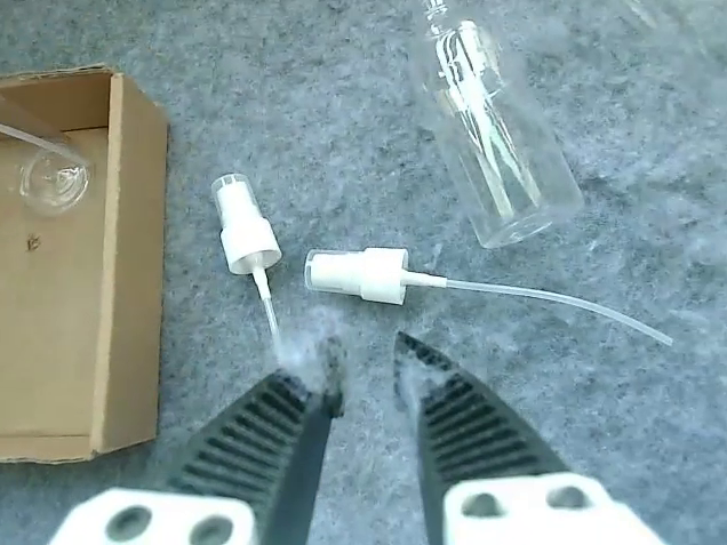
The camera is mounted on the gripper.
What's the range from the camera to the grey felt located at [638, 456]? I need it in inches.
7.8 in
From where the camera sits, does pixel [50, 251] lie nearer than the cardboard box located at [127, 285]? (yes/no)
no
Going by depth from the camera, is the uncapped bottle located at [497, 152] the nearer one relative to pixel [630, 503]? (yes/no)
no
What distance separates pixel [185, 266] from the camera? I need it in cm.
23.6 cm
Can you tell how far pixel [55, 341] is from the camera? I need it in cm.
23.7 cm
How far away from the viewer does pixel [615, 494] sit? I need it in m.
0.196 m
